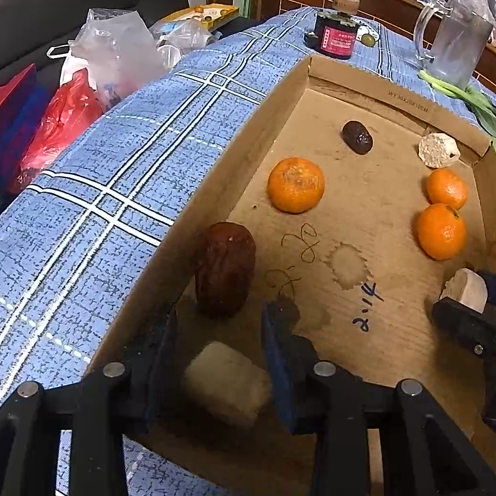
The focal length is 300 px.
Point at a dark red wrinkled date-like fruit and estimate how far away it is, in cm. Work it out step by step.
Location: (227, 257)
Endpoints: (212, 317), (237, 224)
Span in the image = sqrt((237 - 212)^2 + (317 - 224)^2) = 96 px
Actual span ≈ 4.4 cm
Depth = focal length * actual span / span in the image = 300 * 4.4 / 96 = 13.8 cm
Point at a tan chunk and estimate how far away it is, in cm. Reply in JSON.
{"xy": [219, 379], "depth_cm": 11.5}
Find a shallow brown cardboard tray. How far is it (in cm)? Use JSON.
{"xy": [355, 240], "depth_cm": 15.7}
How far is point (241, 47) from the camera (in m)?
0.284
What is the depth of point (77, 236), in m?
0.147
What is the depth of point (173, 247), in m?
0.122
